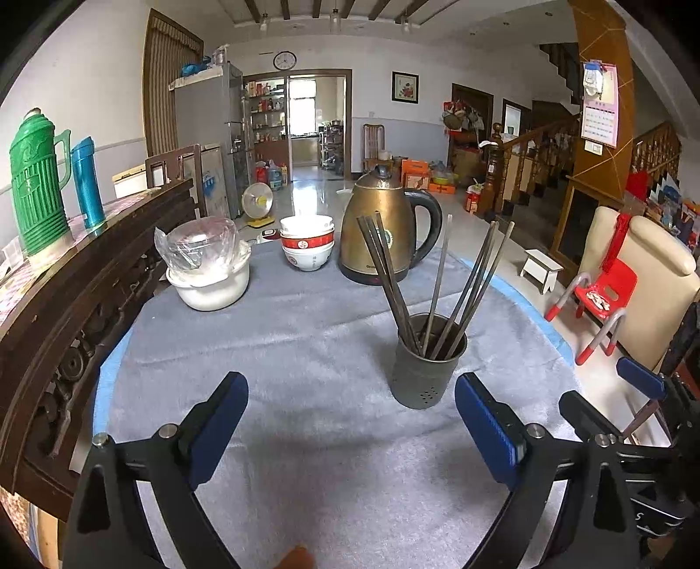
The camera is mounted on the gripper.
1. Along the viewing direction, how far away is the spot at (564, 183)?
[A] 5.80 meters [B] 9.13 meters [C] 2.35 meters [D] 3.69 meters
[C] 2.35 meters
2. How far away does the spot at (517, 150) sit from the point where this was shot?
[A] 1.20 meters [B] 0.63 meters [C] 2.30 meters
[C] 2.30 meters
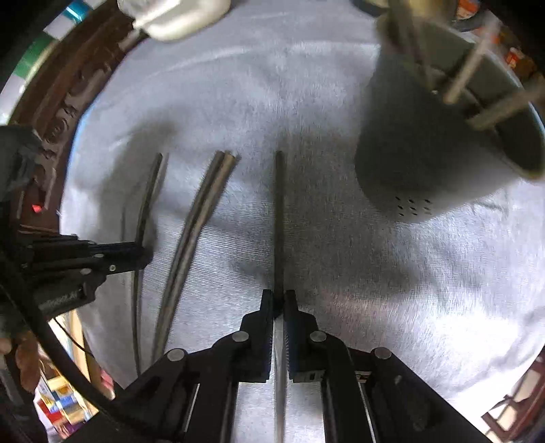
3. Along the viewing direction, how far away is the spot at (344, 354)?
[A] 0.23 meters [B] 0.07 meters [C] 0.15 meters [D] 0.10 meters
[B] 0.07 meters
4. How far away does the spot at (220, 87) sit from the point where this was shot?
[A] 0.08 meters [B] 0.31 meters [C] 0.15 meters [D] 0.61 meters
[C] 0.15 meters
